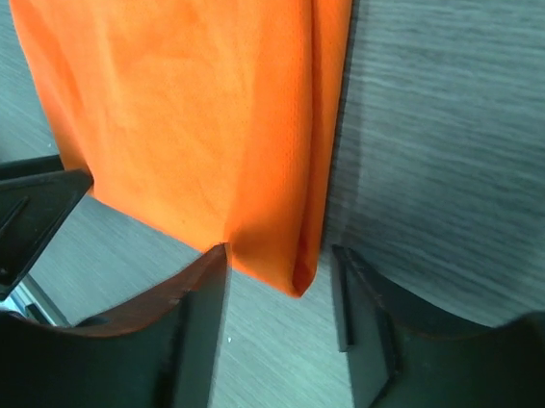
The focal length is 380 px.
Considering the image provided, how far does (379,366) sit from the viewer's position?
77 mm

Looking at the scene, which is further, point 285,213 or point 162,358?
point 285,213

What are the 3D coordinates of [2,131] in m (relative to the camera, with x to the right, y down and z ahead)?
(-0.290, -0.078, 0.413)

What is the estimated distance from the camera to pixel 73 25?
8.18 inches

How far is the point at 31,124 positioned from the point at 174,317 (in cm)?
34.8

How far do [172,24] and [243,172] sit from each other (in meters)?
0.069

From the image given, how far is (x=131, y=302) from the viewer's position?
0.090m

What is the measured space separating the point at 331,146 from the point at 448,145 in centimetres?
4.0

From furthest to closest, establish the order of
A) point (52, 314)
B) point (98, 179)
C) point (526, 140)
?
point (52, 314) > point (98, 179) > point (526, 140)

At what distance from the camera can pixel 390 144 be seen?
0.126 meters

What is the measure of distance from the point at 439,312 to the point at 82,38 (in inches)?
8.55

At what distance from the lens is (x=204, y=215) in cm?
16.9

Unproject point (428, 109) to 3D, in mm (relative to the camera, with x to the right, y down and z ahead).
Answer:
(49, -29, 115)

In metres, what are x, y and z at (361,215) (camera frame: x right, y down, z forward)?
(0.034, 0.004, 0.141)

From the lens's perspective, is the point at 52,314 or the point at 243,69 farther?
the point at 52,314

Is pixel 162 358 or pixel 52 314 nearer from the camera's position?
pixel 162 358

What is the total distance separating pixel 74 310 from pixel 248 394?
27.3 cm

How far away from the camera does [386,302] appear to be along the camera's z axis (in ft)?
0.281

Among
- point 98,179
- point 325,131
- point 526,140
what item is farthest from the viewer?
point 98,179

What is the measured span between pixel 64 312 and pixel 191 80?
0.389 meters

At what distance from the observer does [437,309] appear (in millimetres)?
83

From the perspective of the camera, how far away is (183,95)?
6.41 inches

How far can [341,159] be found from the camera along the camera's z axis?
0.462 feet
